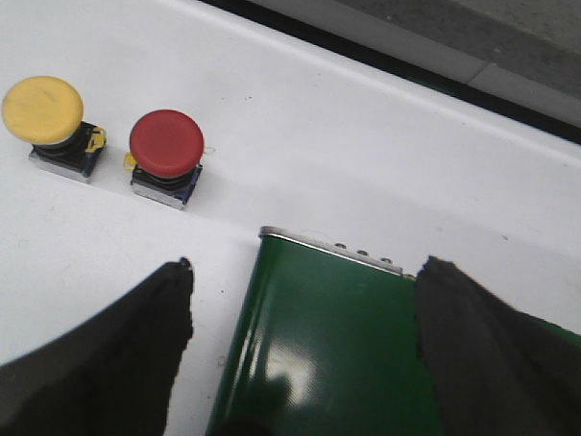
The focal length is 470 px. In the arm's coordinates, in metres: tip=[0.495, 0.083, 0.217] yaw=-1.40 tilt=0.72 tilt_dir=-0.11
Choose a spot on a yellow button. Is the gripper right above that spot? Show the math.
Yellow button: pixel (41, 107)
Where the gripper would land: (233, 334)
Error right in the image: about -0.106 m
Error up in the image: about 0.108 m
Image right, in the arm's axes = (cos(yaw), sin(yaw)) = (cos(-1.40), sin(-1.40)) = (0.170, -0.985)
Image up, in the arm's axes = (-sin(yaw), cos(yaw)) = (0.985, 0.170)
Move = error right * image right + error up * image up = -0.106 * (0.170, -0.985) + 0.108 * (0.985, 0.170) = (0.088, 0.123) m
New position = tip + move = (0.495, 0.083) + (0.088, 0.123) = (0.583, 0.206) m
Distance to move = sqrt(0.088^2 + 0.123^2) = 0.151 m
Lined up (within 0.02 m)? 0.151 >= 0.02, so no
